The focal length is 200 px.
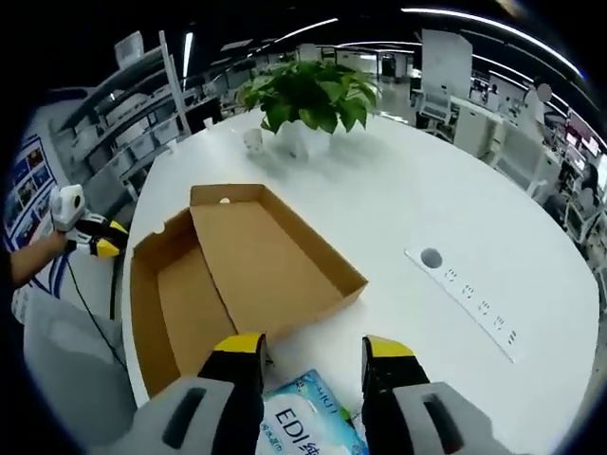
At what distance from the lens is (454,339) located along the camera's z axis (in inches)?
8.14

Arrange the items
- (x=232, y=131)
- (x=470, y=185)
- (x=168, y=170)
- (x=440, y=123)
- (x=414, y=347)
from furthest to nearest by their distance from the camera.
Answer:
1. (x=440, y=123)
2. (x=232, y=131)
3. (x=168, y=170)
4. (x=470, y=185)
5. (x=414, y=347)

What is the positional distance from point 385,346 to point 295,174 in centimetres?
47.8

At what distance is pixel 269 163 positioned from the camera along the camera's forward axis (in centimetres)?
56.0

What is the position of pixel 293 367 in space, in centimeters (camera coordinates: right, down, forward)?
(-2.7, 15.6, 21.9)

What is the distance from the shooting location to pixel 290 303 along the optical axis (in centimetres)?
22.8

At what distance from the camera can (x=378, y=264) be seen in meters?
0.304

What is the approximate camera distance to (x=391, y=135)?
64.8 cm

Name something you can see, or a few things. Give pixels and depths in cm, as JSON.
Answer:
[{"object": "white power strip", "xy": [465, 284], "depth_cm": 25.6}, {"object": "box", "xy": [247, 270], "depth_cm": 24.3}, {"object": "potted green plant", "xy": [308, 95], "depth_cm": 37.5}]

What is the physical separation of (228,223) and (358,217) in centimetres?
23.6

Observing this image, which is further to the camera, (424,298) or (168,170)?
(168,170)

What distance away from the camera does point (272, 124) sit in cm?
38.0

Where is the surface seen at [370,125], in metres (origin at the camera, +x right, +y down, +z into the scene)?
(0.241, -0.512, 0.734)

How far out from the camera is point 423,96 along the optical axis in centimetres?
203.3

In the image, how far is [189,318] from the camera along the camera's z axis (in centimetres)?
26.7

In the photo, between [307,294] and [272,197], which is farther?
[272,197]

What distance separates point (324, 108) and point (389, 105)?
4.707 m

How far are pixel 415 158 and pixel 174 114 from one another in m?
2.212
